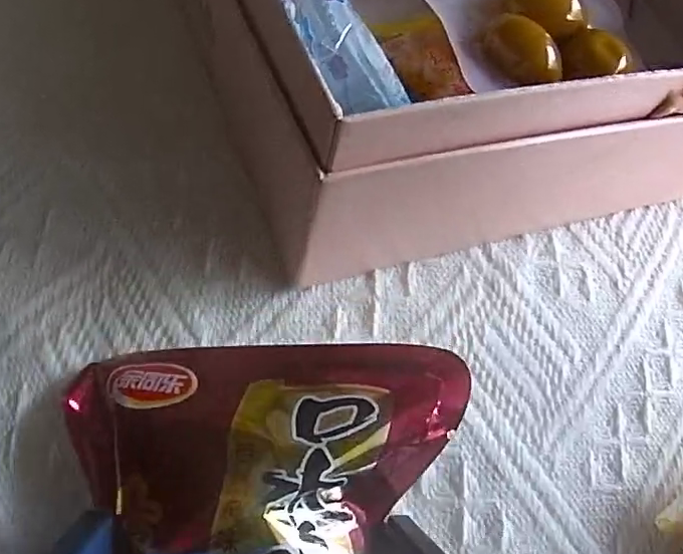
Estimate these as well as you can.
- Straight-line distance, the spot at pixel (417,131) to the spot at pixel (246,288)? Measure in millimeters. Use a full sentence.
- Measured point to point, the spot at pixel (417,131) and the spot at pixel (246,288) are 71 mm apart.
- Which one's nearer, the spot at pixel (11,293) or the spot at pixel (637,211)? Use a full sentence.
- Between the spot at pixel (11,293) and the spot at pixel (637,211), the lens is nearest to the spot at pixel (11,293).
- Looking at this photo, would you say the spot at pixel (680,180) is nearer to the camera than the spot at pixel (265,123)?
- no
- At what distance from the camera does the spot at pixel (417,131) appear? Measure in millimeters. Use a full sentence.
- As far as I can tell, the spot at pixel (417,131) is 163 mm from the camera.
